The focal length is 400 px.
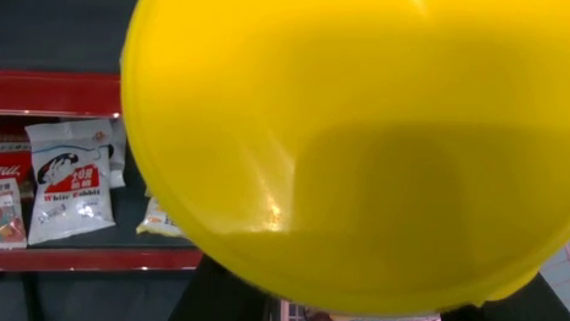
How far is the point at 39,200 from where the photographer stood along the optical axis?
2.347 feet

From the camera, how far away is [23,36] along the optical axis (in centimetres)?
37.7

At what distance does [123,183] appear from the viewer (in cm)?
74.7

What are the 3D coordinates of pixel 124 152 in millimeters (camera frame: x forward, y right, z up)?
(779, -301, 13)

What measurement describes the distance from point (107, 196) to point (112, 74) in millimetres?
432

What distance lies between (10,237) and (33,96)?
46.3cm

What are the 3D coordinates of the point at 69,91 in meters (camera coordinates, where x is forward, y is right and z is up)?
(0.357, -0.183, 0.058)

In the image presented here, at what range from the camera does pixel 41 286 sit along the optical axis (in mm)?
1052

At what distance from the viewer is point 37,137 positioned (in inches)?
29.72

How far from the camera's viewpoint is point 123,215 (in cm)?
73.2

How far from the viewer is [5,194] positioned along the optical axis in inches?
28.14

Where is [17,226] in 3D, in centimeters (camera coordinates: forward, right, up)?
(70.9, -44.9, -11.2)

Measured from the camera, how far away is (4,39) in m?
0.374

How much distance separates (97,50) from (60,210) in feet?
1.460

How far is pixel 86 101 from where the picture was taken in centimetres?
36.1
